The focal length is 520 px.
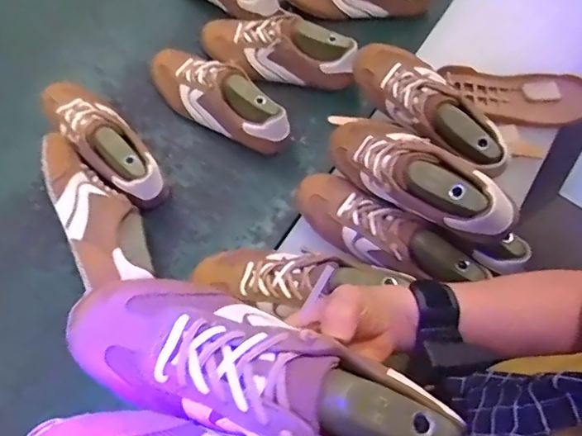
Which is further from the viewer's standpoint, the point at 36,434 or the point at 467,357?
the point at 467,357

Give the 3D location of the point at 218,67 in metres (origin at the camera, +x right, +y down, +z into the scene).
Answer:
(-0.110, -0.229, 0.783)

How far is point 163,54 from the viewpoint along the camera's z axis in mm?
861

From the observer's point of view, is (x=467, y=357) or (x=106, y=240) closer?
(x=467, y=357)

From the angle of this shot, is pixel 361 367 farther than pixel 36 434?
Yes

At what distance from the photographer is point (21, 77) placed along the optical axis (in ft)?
2.832

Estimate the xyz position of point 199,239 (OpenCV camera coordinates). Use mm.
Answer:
(-132, 31, 748)

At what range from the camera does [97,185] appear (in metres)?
0.714

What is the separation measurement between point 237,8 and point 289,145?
277 mm

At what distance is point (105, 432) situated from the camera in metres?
0.277

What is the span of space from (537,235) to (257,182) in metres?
0.541

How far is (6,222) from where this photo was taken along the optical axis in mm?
753

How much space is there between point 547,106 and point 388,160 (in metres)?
0.353

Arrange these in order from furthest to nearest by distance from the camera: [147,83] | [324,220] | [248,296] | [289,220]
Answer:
[147,83], [289,220], [324,220], [248,296]

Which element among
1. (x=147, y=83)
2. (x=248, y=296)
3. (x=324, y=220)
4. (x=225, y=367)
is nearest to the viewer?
(x=225, y=367)

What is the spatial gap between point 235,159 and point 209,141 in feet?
0.177

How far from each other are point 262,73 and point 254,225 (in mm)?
274

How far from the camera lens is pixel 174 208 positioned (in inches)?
30.52

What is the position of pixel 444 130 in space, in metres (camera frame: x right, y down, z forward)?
(0.197, -0.113, 0.664)

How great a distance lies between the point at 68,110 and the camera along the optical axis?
769 millimetres

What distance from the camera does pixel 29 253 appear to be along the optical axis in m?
0.729

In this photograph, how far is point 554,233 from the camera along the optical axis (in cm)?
93.2

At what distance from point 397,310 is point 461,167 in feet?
0.714
